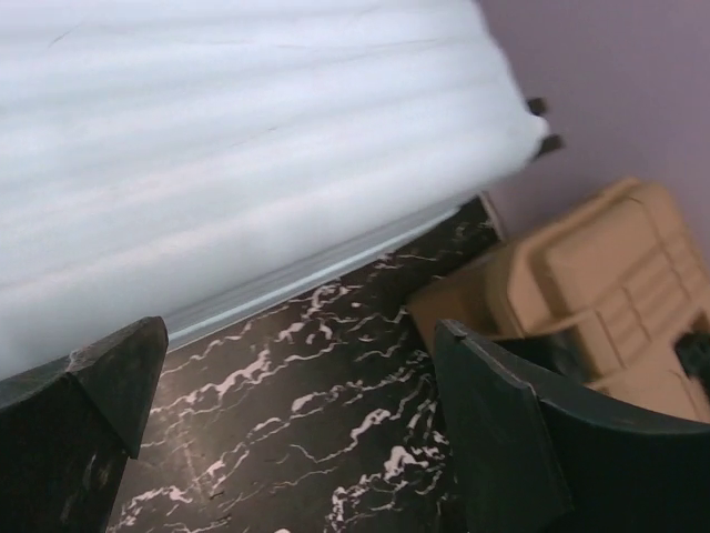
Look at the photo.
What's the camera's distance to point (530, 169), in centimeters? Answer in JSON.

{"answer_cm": 64.7}

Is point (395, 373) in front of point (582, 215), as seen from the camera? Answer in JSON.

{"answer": false}

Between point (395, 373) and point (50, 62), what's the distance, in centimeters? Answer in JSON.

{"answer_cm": 44.1}

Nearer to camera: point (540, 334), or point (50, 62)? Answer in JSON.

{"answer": "point (50, 62)"}

